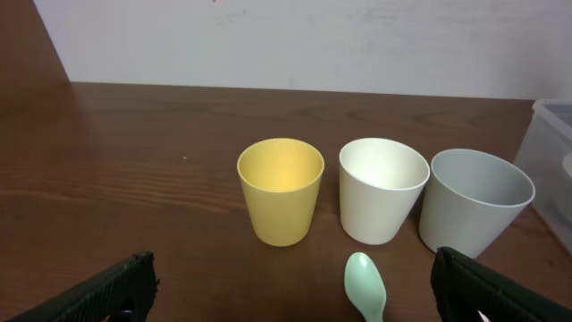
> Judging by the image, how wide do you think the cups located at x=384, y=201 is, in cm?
Roughly 6.9 centimeters
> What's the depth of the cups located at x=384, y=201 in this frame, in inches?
Roughly 9.2 inches
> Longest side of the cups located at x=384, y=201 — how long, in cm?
Roughly 9.9 centimeters
